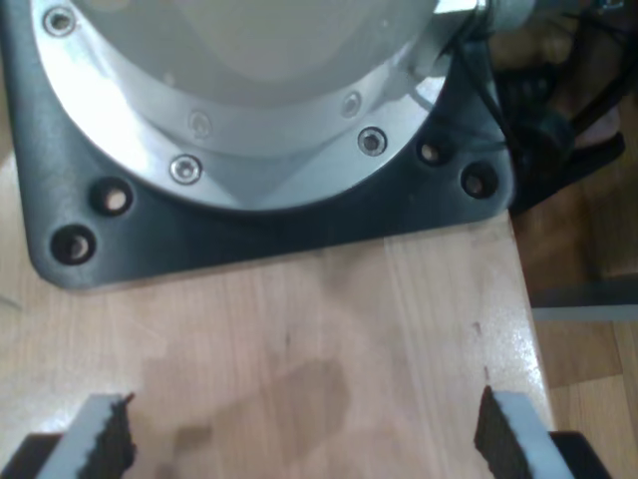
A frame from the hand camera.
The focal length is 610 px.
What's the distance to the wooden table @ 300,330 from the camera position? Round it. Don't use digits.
nineteen centimetres
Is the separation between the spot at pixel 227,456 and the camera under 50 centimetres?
yes
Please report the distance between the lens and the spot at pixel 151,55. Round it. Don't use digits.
nine centimetres
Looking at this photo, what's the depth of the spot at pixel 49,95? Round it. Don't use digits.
seventeen centimetres
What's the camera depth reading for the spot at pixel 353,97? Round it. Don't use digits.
eleven centimetres
